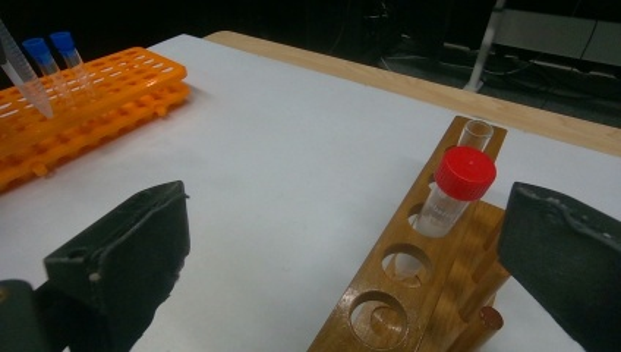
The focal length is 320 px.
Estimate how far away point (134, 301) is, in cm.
6.3
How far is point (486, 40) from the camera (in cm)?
144.5
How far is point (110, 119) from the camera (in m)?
0.36
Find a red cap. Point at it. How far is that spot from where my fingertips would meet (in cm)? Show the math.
Where the fingertips would meet: pixel (335, 194), depth: about 11.2 cm
Red cap: pixel (465, 176), depth: about 11.9 cm
Forward = object depth - fingertip depth = 11.9 - 11.2 = 0.7 cm
Right of the fingertips: about 4.9 cm
Down from the fingertips: about -0.6 cm
Distance = sqrt(forward^2 + right^2 + down^2) = sqrt(0.7^2 + 4.9^2 + (-0.6)^2) = 5.0 cm
